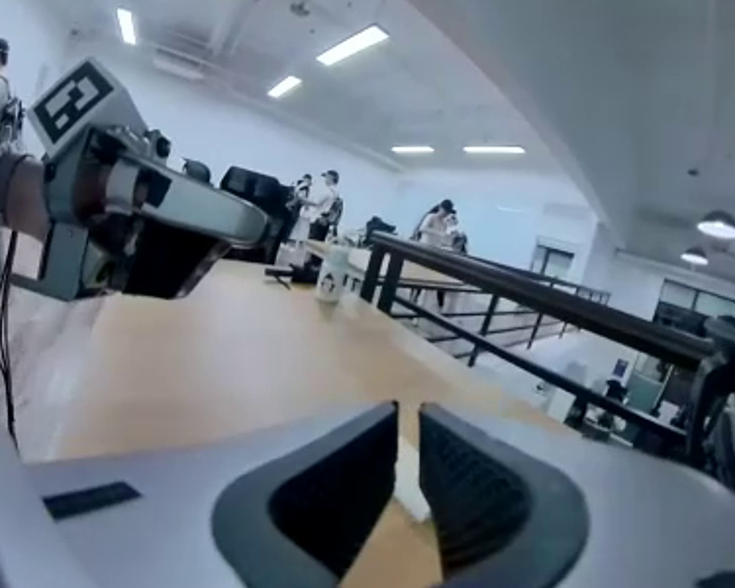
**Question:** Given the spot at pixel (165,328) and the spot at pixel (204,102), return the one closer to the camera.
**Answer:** the spot at pixel (165,328)

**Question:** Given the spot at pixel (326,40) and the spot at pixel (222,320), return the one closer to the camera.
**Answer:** the spot at pixel (222,320)

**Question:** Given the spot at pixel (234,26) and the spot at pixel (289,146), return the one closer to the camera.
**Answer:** the spot at pixel (234,26)

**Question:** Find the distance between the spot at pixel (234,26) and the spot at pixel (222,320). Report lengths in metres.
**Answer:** roughly 4.82 m

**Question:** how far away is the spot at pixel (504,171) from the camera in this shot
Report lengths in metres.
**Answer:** roughly 5.11 m

